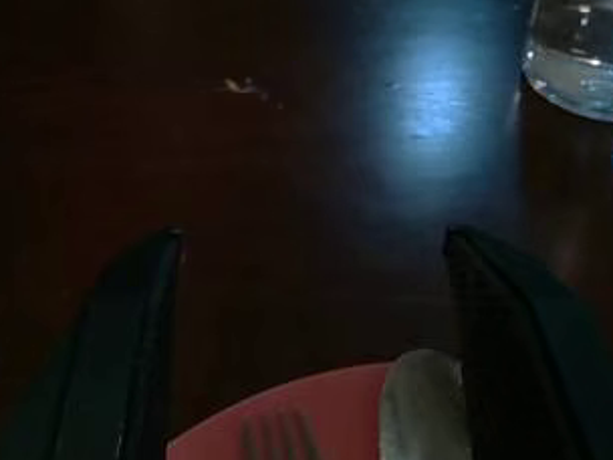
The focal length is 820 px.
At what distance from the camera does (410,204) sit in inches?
11.76

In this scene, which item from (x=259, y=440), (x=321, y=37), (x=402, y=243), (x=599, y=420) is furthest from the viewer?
(x=321, y=37)

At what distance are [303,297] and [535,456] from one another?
18.2 centimetres

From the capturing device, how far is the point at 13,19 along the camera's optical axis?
406 millimetres

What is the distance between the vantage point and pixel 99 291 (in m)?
0.087

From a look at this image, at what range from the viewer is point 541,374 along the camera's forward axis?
0.080 m

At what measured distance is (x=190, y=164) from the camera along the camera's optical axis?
1.028 feet

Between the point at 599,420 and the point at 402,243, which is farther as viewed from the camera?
the point at 402,243

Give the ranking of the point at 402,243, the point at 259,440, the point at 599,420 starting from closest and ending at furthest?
the point at 599,420 < the point at 259,440 < the point at 402,243

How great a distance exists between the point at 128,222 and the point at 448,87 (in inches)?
6.11

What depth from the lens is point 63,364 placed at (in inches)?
3.07

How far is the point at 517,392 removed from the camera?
86 millimetres

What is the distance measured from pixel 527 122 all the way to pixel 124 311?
0.284 metres

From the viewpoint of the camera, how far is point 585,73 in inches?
13.30

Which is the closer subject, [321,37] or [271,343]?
[271,343]

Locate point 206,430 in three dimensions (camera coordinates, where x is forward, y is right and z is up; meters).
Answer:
(0.208, -0.025, -0.049)

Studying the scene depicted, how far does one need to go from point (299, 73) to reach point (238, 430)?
19.7cm

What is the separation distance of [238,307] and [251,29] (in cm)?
18.5

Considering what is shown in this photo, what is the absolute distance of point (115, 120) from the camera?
33.6 cm

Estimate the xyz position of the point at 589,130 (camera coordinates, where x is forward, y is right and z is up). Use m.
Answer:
(0.336, 0.112, 0.041)

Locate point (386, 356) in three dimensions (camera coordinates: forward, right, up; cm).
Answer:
(24.4, 2.2, -3.6)

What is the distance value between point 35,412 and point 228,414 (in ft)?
0.462

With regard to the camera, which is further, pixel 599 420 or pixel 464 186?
pixel 464 186
